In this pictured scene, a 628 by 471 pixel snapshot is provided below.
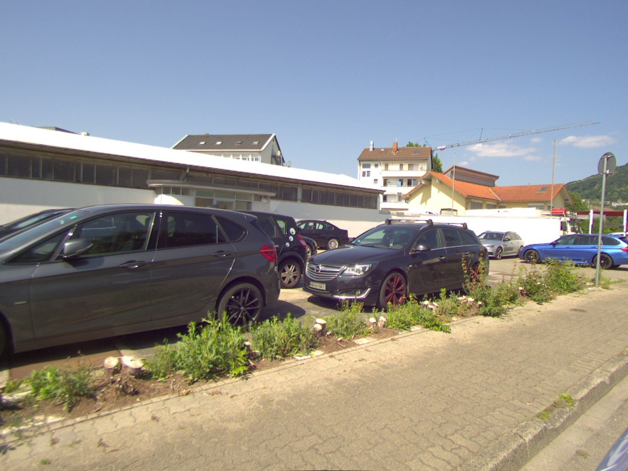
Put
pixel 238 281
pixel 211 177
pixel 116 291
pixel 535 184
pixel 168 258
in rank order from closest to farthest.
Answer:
1. pixel 116 291
2. pixel 168 258
3. pixel 238 281
4. pixel 211 177
5. pixel 535 184

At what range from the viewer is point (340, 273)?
630 cm

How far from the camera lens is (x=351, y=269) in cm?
637

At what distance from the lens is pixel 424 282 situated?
705 cm

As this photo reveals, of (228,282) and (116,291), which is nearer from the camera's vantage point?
(116,291)

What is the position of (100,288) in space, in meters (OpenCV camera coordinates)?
(-2.14, 0.51, 4.02)

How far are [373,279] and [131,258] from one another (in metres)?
3.57

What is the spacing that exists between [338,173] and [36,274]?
25770 mm

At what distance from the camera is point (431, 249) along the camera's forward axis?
6862 mm

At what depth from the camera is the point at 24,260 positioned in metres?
3.69

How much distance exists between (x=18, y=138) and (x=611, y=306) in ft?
59.4

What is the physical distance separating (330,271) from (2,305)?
164 inches

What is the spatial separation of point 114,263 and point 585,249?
18.1 metres

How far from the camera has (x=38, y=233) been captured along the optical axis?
391 cm

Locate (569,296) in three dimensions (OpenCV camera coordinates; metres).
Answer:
(5.21, 1.18, 7.73)

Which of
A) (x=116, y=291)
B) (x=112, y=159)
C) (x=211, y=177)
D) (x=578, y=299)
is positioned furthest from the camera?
(x=211, y=177)

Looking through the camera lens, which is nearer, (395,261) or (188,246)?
(188,246)

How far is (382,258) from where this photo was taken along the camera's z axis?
6.45m

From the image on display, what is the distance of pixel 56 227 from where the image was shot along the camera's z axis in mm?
3901

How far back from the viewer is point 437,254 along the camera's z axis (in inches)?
288

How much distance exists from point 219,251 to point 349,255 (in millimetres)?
2496

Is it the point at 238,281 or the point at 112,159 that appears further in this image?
the point at 112,159

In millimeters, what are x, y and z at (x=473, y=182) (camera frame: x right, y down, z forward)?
(21657, -6899, 52009)
